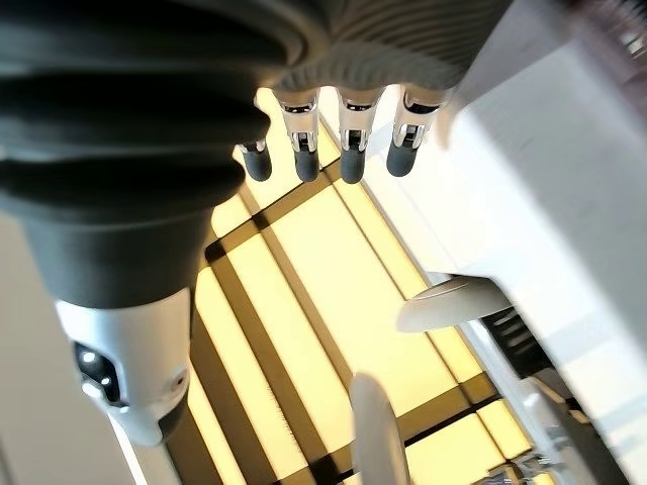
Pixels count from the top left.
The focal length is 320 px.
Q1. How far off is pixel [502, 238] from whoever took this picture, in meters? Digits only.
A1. 0.151

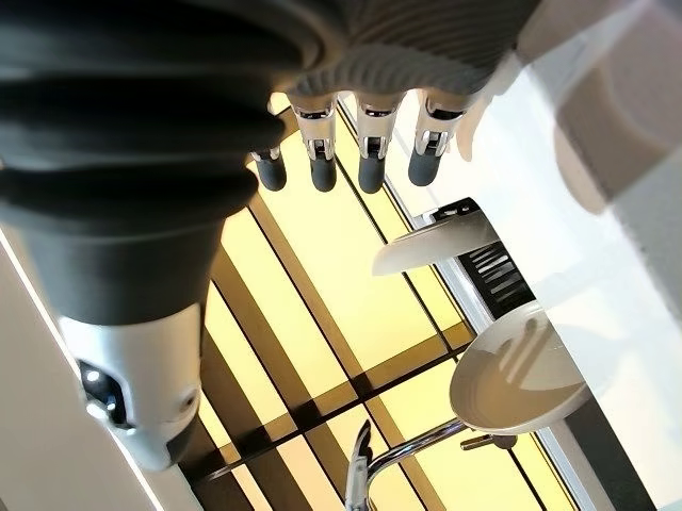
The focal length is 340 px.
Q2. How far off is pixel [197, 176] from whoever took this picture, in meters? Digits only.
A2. 0.057

